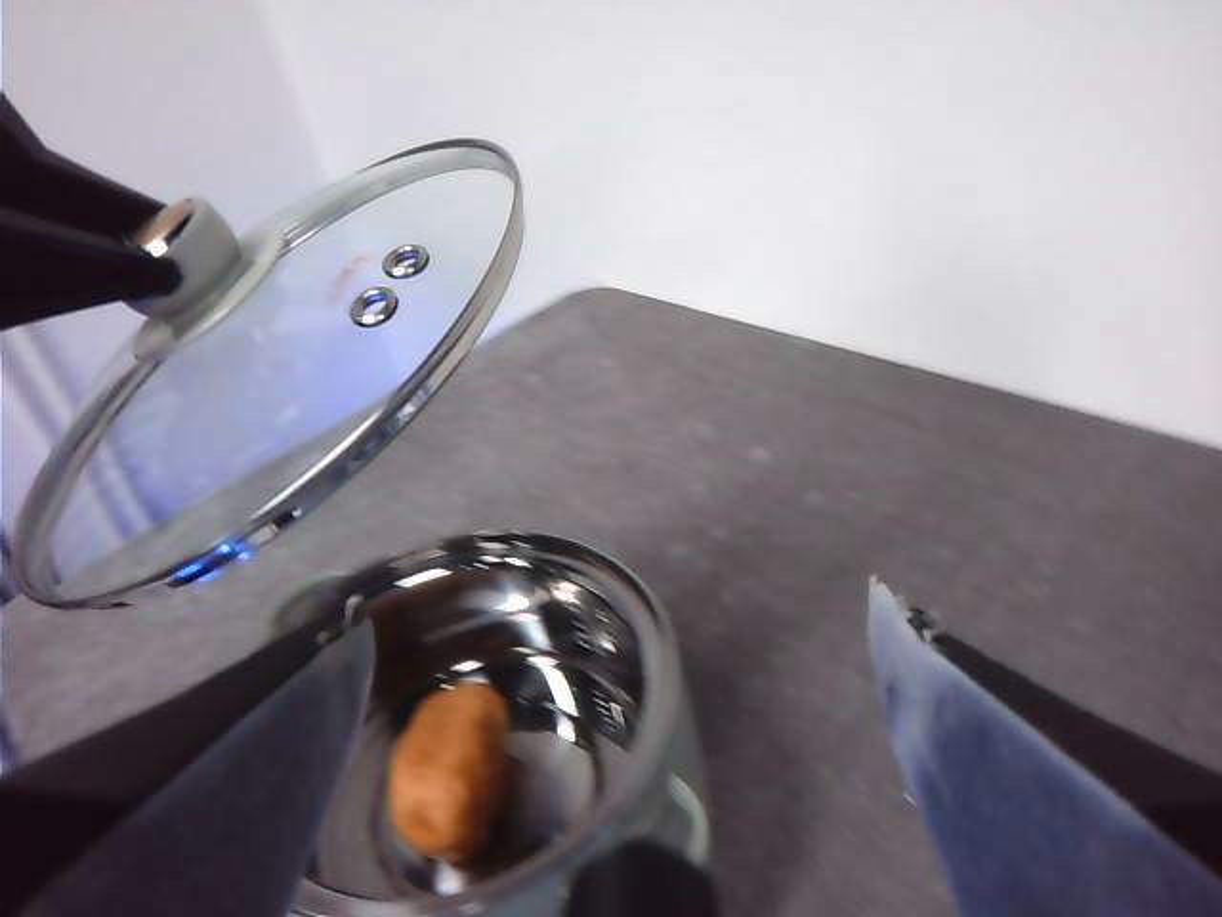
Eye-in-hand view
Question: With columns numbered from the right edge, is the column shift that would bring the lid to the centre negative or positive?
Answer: Negative

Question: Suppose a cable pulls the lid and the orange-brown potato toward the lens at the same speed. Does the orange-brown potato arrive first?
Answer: No

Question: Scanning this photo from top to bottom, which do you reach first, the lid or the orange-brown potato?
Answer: The lid

